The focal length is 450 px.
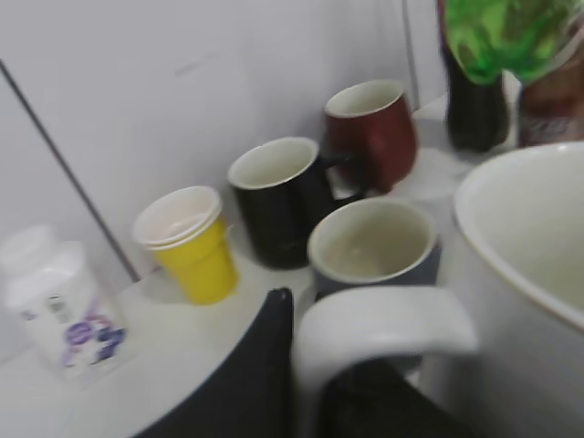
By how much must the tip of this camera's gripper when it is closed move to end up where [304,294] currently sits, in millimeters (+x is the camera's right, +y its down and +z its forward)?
(8, 44, 253)

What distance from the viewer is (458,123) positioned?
46.7 cm

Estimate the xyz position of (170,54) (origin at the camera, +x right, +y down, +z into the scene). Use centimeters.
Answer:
(-10.9, -13.3, 40.3)

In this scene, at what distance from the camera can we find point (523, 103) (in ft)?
1.256

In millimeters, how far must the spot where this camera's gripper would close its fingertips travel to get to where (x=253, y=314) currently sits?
260

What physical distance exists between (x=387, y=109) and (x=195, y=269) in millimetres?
232

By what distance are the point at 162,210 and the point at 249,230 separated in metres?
0.078

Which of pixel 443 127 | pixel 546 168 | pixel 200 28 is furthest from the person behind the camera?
pixel 443 127

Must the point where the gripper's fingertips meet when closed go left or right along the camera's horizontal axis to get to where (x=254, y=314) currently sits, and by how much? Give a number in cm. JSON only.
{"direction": "left", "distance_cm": 3.4}

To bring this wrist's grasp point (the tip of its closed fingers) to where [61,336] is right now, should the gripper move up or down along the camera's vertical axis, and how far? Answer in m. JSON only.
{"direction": "down", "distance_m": 0.065}

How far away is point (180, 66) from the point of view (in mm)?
412

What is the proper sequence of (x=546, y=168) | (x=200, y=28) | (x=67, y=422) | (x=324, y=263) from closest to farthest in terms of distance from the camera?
(x=546, y=168), (x=324, y=263), (x=67, y=422), (x=200, y=28)

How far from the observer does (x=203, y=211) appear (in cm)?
39.1

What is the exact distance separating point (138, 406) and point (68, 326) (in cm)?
7.7

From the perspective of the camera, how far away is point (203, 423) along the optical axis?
2.50 inches

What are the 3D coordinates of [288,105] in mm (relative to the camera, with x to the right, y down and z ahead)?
(-3, -107, 491)

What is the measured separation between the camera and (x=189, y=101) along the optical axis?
42.7 cm

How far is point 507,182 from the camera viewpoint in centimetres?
10.0

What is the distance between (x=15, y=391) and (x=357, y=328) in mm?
404

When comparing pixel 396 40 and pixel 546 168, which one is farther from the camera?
pixel 396 40

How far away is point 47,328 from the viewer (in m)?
0.323

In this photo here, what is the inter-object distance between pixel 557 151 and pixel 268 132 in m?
0.402

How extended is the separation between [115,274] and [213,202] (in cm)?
14.4

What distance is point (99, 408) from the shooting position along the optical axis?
1.099ft

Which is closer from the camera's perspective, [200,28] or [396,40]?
[200,28]

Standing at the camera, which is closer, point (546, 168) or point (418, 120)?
point (546, 168)

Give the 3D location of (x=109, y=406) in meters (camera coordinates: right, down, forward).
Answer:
(-0.134, 0.149, 0.333)
